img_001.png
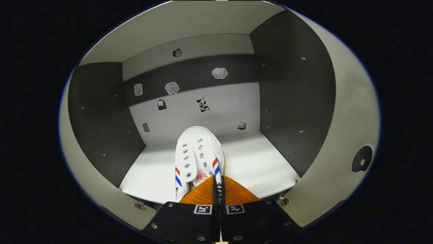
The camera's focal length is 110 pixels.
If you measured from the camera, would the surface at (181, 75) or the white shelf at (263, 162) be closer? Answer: The white shelf at (263, 162)
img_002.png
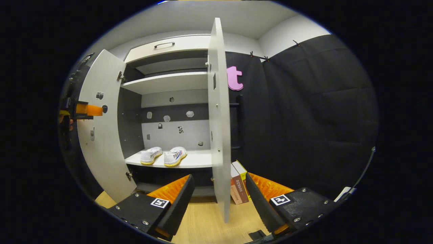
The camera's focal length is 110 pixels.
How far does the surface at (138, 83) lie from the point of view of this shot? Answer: Around 413 mm
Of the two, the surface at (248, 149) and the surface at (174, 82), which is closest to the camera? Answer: The surface at (174, 82)
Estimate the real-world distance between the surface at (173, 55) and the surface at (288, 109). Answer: Around 981 mm
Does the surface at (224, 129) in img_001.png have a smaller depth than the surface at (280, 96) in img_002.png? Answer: Yes
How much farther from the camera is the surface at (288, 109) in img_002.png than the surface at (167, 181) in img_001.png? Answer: 567 mm
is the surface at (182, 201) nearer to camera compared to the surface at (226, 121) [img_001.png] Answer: Yes
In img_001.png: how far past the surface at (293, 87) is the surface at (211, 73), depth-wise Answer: Around 138 mm
